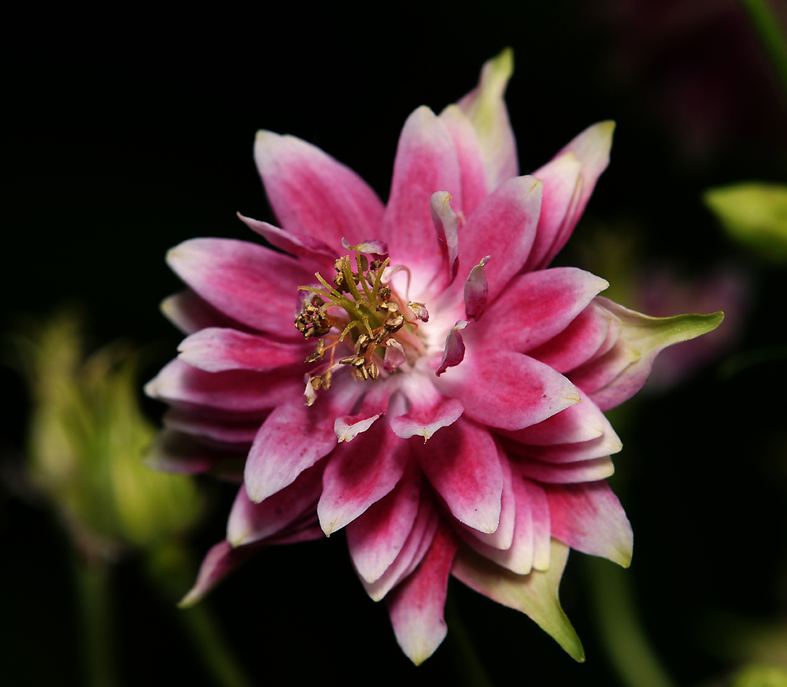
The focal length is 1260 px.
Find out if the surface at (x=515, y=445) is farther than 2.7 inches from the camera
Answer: Yes
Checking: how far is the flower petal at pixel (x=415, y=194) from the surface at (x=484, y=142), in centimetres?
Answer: 0.8 centimetres
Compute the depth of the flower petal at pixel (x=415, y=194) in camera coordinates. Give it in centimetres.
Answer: 9.5 centimetres
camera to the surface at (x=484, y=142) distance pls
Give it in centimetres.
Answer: 9.8 centimetres
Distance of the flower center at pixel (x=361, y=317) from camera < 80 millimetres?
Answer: No
